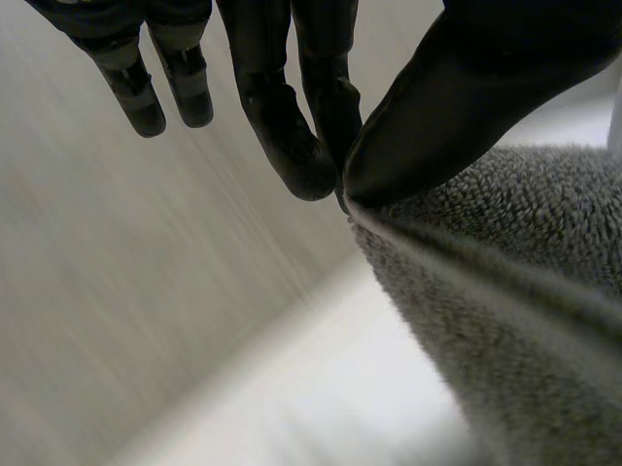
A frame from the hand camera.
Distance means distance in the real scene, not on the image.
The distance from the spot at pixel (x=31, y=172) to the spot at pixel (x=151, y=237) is 17.9 centimetres.
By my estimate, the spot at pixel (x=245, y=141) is 64.5 centimetres from the camera.
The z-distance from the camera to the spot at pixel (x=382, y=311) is 51.5 centimetres.
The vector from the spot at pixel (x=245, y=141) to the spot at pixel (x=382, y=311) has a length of 35.9 centimetres.
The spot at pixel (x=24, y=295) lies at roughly 52.4 centimetres from the camera.
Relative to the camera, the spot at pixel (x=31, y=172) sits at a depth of 52.3 centimetres.
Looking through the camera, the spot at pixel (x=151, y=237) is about 58.9 centimetres away.
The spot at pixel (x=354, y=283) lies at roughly 62.7 centimetres from the camera.
